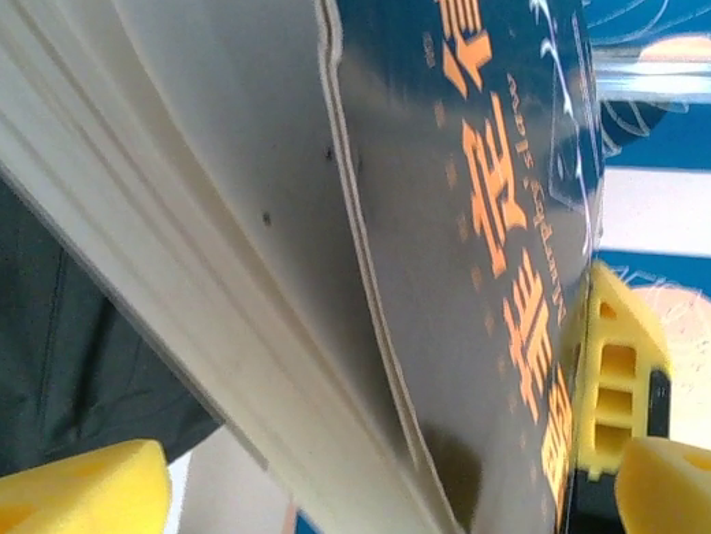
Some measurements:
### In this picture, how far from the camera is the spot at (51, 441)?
About 31.3 cm.

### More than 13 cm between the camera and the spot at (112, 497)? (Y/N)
N.

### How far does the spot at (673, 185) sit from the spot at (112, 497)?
About 74.9 cm.

